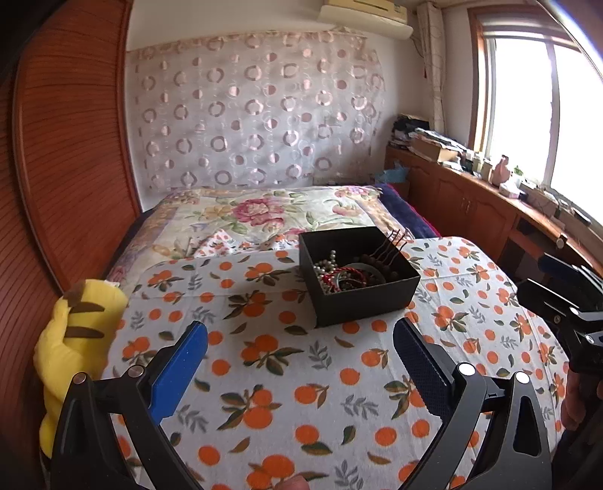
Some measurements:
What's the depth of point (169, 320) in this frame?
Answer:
From the lens, point (169, 320) is about 0.9 ft away.
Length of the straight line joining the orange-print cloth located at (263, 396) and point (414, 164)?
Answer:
From the orange-print cloth located at (263, 396) to point (414, 164) it is 6.7 ft.
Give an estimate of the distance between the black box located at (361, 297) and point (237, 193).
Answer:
A straight line from the black box located at (361, 297) to point (237, 193) would be 4.1 ft long.
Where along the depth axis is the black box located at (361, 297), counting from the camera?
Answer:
The picture puts the black box located at (361, 297) at a depth of 0.8 ft.
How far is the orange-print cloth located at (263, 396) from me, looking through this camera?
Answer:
The distance from the camera to the orange-print cloth located at (263, 396) comes out to 0.6 ft.
